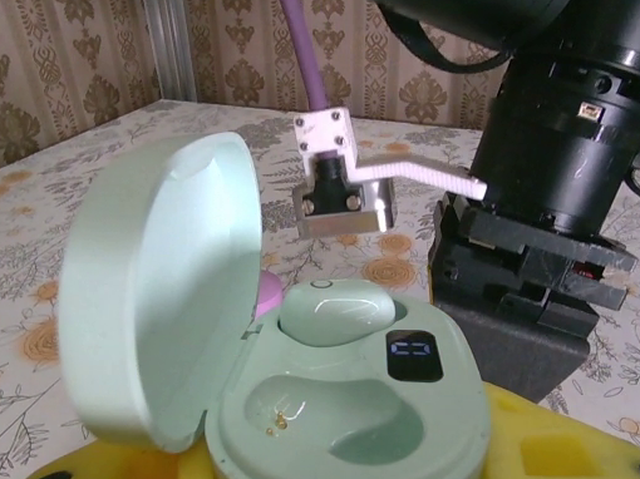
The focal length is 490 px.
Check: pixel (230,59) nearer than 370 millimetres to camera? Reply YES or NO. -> NO
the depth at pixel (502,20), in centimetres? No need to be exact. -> 15
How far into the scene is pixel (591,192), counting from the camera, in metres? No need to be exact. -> 0.17
